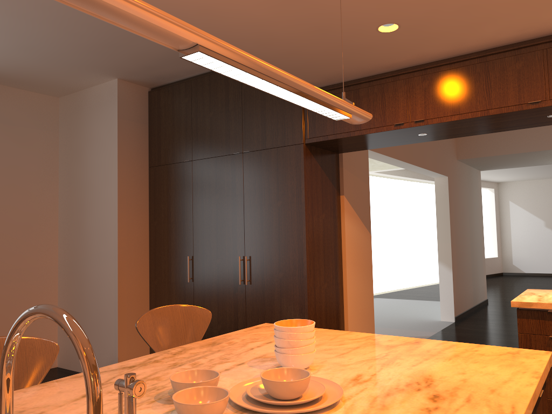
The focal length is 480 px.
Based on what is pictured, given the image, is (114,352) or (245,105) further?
(114,352)

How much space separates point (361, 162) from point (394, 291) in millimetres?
7494

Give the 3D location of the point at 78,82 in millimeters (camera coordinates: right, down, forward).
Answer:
(-2032, -1284, 4917)

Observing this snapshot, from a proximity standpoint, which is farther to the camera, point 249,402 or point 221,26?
point 221,26

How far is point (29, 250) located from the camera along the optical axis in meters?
5.07

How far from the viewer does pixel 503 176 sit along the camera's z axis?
45.8ft

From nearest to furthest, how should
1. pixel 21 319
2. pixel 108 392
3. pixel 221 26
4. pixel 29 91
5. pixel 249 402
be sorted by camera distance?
pixel 21 319
pixel 249 402
pixel 108 392
pixel 221 26
pixel 29 91

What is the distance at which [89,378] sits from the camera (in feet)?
2.10

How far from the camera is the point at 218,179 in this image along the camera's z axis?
4.53 m

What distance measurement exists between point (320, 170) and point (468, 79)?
1425 millimetres

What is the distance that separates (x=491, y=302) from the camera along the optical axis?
30.6 ft

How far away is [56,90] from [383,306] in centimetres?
676

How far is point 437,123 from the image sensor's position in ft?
11.2

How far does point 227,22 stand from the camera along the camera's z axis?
2.75m

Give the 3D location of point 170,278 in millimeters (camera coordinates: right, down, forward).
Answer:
(-1072, 723, 4838)

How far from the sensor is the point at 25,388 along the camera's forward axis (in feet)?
4.71

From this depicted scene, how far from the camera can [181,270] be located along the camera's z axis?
4753mm

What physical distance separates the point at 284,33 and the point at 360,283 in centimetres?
263

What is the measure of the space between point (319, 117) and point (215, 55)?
2.74m

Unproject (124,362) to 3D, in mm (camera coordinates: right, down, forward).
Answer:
(-543, 558, 1716)

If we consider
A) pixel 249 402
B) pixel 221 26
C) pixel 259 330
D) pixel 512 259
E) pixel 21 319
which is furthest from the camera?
pixel 512 259

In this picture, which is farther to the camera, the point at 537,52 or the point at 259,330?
the point at 537,52

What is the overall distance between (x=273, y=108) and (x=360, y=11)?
163cm
